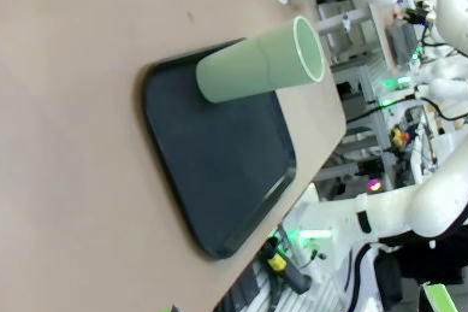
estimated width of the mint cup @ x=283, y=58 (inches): 2.9
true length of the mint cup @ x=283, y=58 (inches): 6.8
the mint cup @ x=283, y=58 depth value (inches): 20.7
